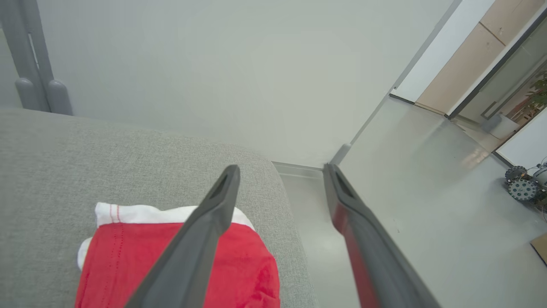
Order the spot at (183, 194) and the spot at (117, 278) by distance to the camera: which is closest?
The spot at (117, 278)
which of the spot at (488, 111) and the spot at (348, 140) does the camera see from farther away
The spot at (488, 111)
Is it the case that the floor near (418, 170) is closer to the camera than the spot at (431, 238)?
No
